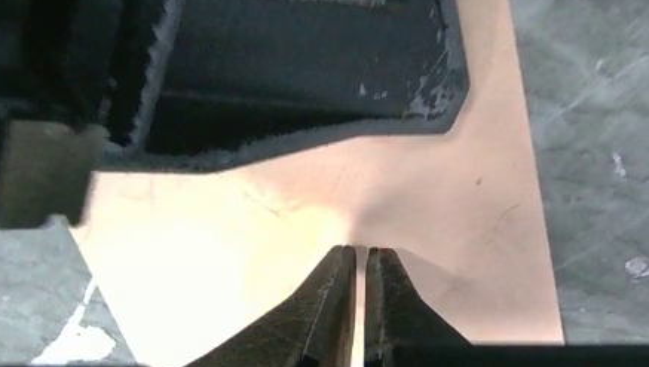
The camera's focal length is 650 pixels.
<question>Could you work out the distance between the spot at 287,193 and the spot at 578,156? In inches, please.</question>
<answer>2.7</answer>
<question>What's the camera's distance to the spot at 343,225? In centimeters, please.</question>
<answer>15.5</answer>
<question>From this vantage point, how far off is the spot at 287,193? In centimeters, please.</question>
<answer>15.3</answer>
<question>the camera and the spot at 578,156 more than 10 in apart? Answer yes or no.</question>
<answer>No.</answer>
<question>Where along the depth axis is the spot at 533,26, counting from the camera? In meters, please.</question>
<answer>0.131</answer>
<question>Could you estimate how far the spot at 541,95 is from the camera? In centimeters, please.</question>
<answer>13.7</answer>
